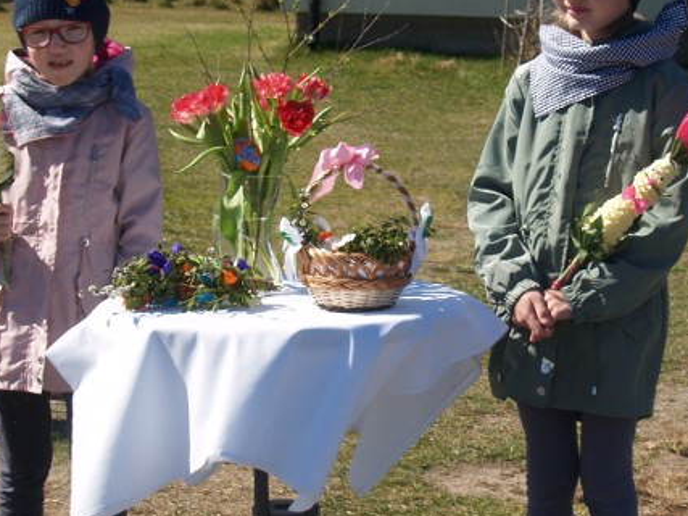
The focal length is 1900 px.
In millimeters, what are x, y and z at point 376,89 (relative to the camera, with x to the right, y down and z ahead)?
(330, -1713, 19423)

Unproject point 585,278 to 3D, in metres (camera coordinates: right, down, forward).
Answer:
(0.58, 0.05, 4.52)

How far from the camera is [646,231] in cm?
453

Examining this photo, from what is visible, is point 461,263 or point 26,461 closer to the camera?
point 26,461

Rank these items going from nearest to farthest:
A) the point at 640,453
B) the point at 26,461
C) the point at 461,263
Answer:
the point at 26,461
the point at 640,453
the point at 461,263

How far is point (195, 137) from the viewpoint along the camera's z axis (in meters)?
4.82

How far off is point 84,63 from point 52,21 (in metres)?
0.15

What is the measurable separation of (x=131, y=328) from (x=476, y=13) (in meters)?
18.5

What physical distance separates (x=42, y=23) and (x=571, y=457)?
1.72 meters

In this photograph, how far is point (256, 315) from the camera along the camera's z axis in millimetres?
4386

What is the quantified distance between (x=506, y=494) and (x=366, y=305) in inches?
95.8

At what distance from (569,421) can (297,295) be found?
75 cm

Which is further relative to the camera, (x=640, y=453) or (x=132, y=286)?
(x=640, y=453)

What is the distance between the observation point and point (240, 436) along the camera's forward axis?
4.18 m

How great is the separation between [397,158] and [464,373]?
10675 mm

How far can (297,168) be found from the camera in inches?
588

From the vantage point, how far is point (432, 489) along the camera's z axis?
6.67 meters

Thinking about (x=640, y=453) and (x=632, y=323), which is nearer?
(x=632, y=323)

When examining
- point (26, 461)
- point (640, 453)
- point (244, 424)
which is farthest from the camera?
point (640, 453)

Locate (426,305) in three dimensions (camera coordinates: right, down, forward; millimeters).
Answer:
(197, 114, 4535)

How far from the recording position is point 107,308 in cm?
454

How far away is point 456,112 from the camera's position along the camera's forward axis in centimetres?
1818

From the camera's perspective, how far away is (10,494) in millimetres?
5013
